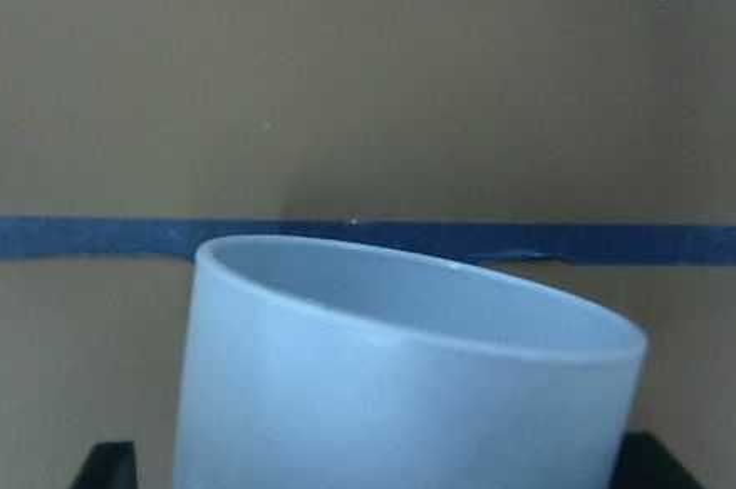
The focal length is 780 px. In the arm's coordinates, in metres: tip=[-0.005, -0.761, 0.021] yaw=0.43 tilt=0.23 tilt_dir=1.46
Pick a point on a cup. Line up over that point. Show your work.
Cup: at (408, 441)
Going straight down, the gripper lands at: (368, 454)
Error right in the picture ≈ -0.003 m
Error up in the picture ≈ 0.015 m
Picture right, in the arm's axes = (cos(yaw), sin(yaw)) = (cos(0.43), sin(0.43)) = (0.909, 0.417)
Picture up, in the arm's axes = (-sin(yaw), cos(yaw)) = (-0.417, 0.909)
Move = error right × picture right + error up × picture up = -0.003 × (0.909, 0.417) + 0.015 × (-0.417, 0.909) = (-0.009, 0.012) m
Goal = tip + move = (-0.005, -0.761) + (-0.009, 0.012) = (-0.014, -0.749) m
Length of the move = √((-0.009)² + 0.012²) = 0.015 m
Lined up already (within 0.02 m)? 0.015 < 0.02, so yes
